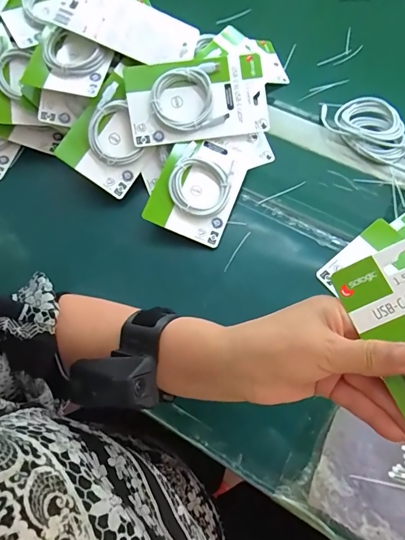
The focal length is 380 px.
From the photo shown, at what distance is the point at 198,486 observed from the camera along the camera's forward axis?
0.44m

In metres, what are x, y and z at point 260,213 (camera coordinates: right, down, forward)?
(0.076, -0.074, 0.500)

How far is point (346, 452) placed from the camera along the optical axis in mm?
374

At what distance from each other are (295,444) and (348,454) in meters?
0.05

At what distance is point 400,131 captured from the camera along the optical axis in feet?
1.73

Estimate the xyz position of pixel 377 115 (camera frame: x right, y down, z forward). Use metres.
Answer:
(0.250, -0.220, 0.544)

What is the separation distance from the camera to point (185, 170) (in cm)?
49.3

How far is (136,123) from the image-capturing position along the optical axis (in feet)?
1.64

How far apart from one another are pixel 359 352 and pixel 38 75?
0.52 meters

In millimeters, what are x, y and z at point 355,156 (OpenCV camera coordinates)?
(215, -160, 535)

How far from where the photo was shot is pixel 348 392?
0.26m

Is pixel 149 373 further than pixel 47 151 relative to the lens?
No

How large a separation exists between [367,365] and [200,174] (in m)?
0.34

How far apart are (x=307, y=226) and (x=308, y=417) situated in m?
0.23

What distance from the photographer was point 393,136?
0.53 meters

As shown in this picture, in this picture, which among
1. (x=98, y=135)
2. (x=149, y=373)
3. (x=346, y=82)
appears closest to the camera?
(x=149, y=373)

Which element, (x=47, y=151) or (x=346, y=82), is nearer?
(x=47, y=151)

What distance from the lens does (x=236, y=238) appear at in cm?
48.3

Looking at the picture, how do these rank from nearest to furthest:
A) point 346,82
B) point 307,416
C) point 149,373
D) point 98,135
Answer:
point 149,373 → point 307,416 → point 98,135 → point 346,82

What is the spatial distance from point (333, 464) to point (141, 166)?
0.41 metres

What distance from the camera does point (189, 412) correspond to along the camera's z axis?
401 millimetres

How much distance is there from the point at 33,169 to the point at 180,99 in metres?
0.23

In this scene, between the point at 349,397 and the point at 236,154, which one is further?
the point at 236,154
